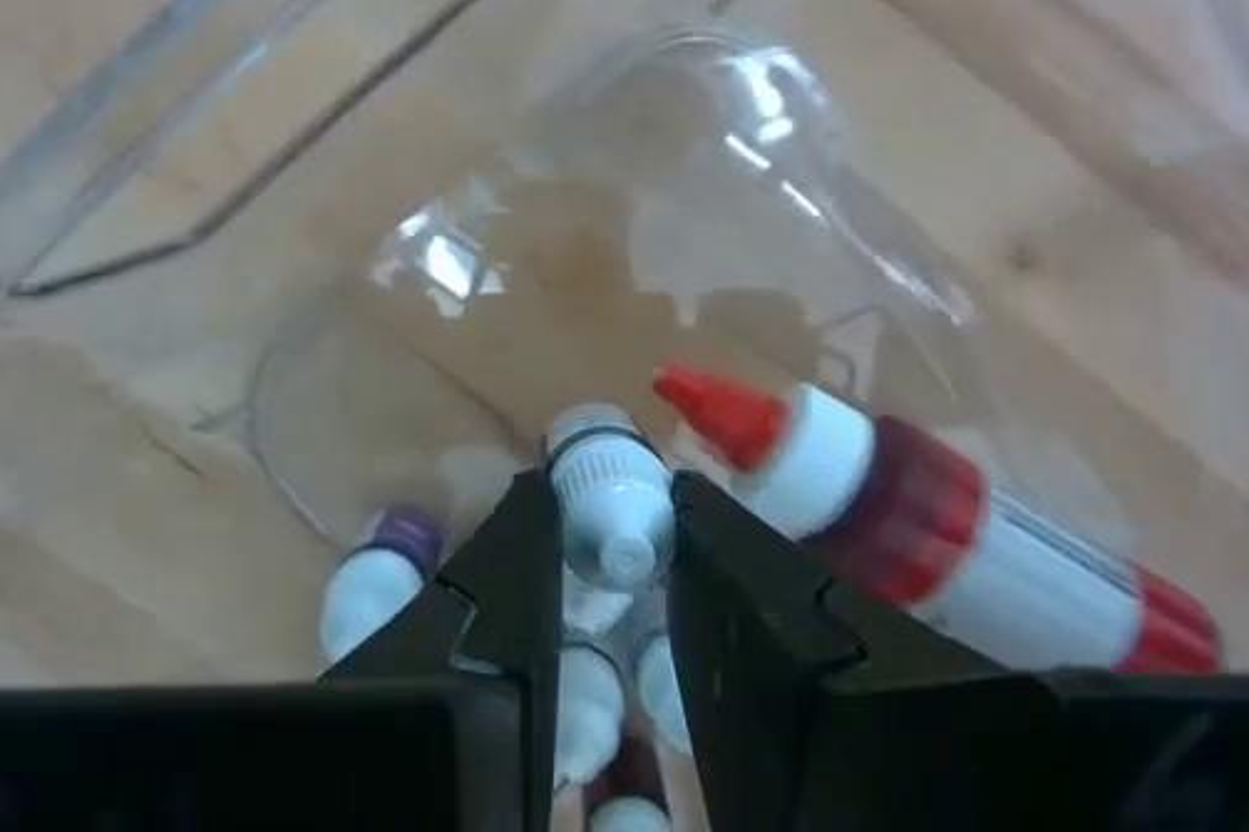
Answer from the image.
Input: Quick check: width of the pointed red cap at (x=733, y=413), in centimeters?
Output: around 1.2 centimeters
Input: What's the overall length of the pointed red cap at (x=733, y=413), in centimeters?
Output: around 2.6 centimeters
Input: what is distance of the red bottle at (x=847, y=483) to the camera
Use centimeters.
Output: around 14.8 centimeters
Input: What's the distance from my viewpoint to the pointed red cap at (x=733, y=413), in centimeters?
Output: around 15.5 centimeters
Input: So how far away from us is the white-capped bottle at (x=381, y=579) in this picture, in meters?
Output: around 0.150 meters
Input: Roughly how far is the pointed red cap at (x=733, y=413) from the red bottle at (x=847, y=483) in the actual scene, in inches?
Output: around 1.0 inches
